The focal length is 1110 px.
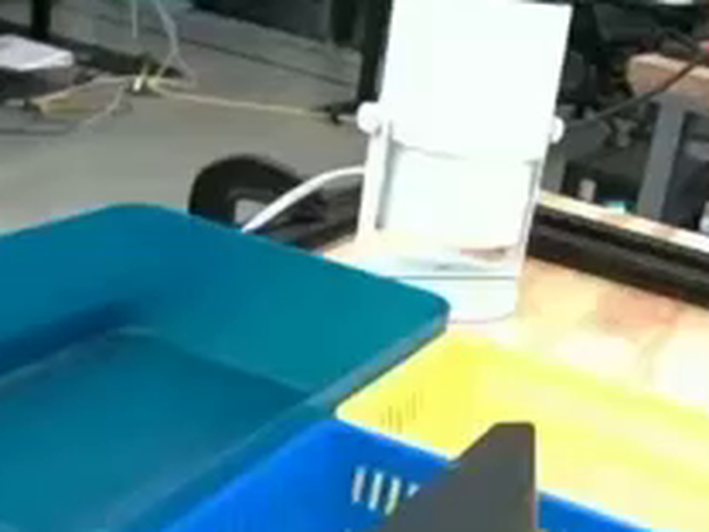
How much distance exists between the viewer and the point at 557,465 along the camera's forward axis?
48.9cm

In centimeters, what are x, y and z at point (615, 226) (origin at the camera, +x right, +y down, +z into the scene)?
(20.5, -3.1, 84.8)

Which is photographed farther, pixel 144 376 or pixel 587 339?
pixel 587 339

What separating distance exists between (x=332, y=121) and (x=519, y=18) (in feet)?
11.97

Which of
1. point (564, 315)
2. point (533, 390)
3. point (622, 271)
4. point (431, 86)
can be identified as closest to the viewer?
point (533, 390)

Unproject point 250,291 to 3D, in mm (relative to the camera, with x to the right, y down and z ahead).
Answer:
(-48, 13, 558)

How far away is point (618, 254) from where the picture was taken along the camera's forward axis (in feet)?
2.62

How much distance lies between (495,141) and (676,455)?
238mm

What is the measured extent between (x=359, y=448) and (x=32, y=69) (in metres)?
3.73

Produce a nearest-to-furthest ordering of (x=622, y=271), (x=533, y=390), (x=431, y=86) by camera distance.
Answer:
(x=533, y=390)
(x=431, y=86)
(x=622, y=271)

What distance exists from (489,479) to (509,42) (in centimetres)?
55.4

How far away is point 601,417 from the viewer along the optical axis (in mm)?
476

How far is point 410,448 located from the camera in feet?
1.28

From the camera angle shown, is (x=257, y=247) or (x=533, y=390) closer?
(x=533, y=390)

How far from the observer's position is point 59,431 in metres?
0.49

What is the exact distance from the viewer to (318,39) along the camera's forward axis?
4.39 meters

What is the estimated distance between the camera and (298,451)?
38.2 centimetres

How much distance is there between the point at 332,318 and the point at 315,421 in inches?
5.45

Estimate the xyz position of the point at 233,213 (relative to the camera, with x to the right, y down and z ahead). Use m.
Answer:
(-0.079, -0.036, 0.788)

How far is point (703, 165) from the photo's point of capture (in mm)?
1880

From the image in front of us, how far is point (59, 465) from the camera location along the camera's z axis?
46.8cm

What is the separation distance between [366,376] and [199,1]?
4.31 meters
